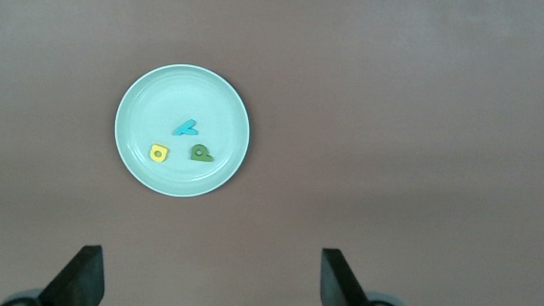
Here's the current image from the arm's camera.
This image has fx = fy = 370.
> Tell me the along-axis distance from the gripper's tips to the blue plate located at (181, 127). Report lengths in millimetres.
approximately 405 mm
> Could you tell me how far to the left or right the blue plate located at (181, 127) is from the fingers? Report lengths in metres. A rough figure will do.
0.07 m left
